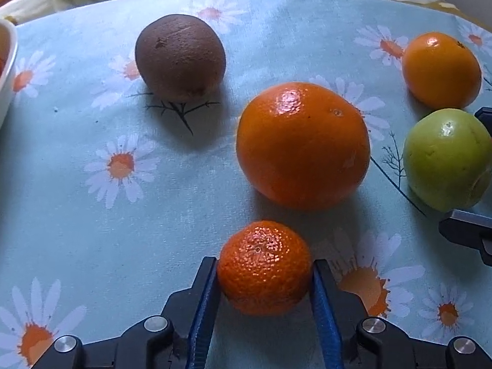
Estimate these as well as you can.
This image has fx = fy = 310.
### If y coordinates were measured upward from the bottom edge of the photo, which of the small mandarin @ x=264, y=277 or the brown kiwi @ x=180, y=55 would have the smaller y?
the small mandarin

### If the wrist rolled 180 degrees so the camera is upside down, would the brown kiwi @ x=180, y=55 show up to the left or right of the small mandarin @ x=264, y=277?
right

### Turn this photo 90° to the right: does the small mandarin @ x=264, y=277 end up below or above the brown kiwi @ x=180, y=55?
below

